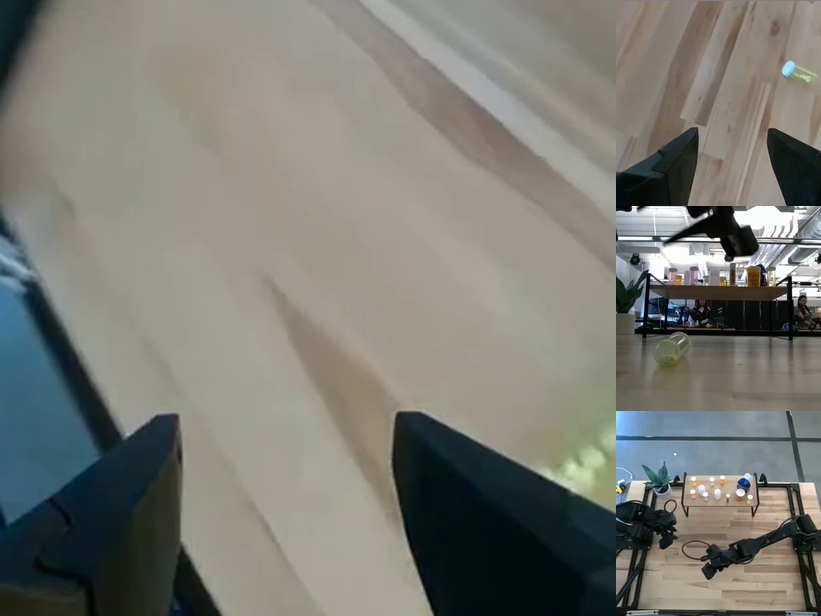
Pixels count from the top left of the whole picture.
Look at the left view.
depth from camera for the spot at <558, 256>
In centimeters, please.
It's about 21.6 centimeters away.
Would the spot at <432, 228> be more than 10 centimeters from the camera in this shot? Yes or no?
yes
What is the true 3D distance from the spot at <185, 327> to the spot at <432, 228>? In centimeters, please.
~12.8 centimeters
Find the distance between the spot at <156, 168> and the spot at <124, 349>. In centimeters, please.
Estimated: 9.3 centimeters.
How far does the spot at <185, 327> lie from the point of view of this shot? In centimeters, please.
Its depth is about 30.7 centimeters.
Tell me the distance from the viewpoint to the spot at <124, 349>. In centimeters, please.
Looks like 33.1 centimeters.
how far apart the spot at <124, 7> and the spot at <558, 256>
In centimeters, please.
Somewhere around 25.6 centimeters.
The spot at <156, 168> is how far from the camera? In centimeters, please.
It's 32.2 centimeters away.
